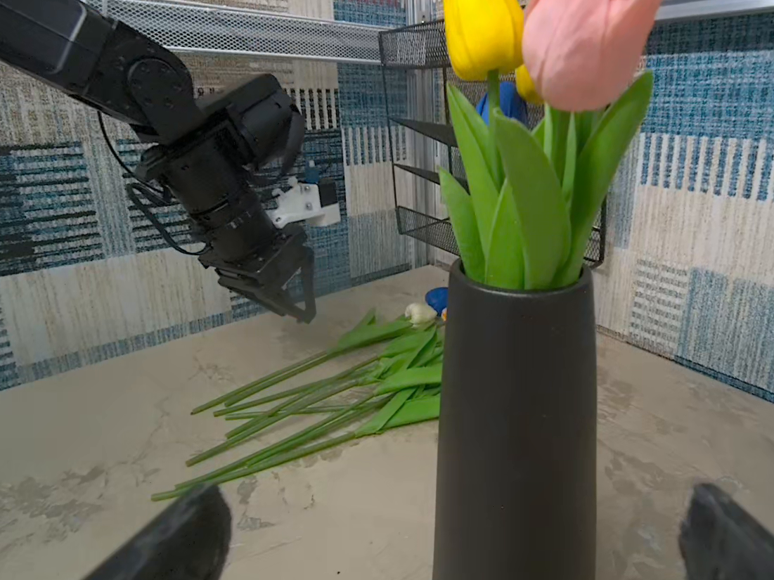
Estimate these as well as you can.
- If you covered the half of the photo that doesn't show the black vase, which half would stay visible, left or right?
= right
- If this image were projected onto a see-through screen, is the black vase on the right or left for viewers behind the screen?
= left
